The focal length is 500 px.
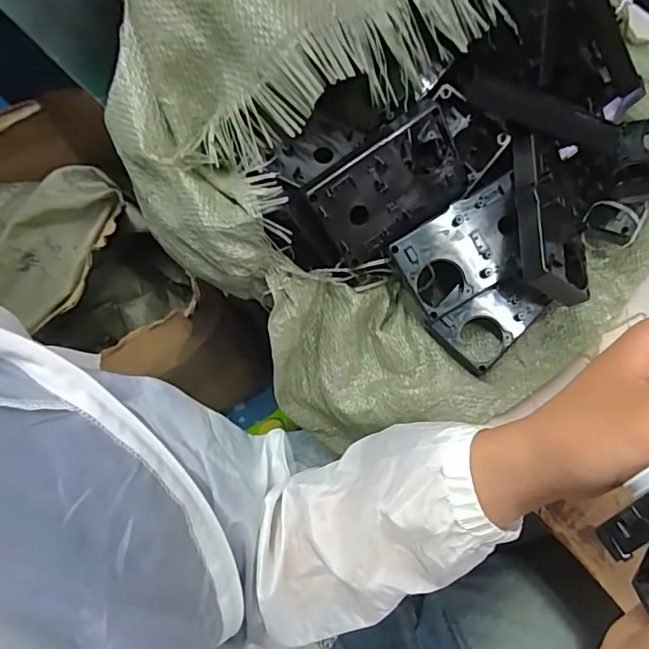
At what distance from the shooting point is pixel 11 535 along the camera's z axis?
0.645ft

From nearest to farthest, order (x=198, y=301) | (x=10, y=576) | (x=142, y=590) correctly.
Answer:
(x=10, y=576) → (x=142, y=590) → (x=198, y=301)

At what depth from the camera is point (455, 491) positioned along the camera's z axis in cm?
25.9

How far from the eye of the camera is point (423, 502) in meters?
0.265

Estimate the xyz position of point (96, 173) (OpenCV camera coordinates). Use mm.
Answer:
(-400, -262, 1057)

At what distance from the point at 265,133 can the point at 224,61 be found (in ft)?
0.150

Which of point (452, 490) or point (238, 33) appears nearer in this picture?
point (452, 490)

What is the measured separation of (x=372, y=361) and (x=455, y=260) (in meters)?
0.099

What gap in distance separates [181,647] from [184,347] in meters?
0.649

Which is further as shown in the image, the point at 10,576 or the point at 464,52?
the point at 464,52

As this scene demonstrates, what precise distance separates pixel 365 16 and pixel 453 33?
0.060 metres

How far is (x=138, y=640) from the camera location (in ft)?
0.706

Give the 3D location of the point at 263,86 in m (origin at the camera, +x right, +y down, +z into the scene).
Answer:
(-0.031, -0.140, 0.335)

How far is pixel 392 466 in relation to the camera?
0.926 ft

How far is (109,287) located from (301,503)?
81.1 centimetres

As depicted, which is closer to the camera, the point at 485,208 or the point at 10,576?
the point at 10,576

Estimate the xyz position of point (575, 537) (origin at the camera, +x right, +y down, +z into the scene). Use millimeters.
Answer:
(170, 144, 295)

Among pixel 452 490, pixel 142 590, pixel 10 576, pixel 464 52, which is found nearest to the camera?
pixel 10 576

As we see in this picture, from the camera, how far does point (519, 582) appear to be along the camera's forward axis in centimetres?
42.7

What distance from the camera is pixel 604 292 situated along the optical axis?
1.189 ft

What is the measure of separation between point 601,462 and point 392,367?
0.185m

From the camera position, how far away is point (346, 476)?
1.068 feet

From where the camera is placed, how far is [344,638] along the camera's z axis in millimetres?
378
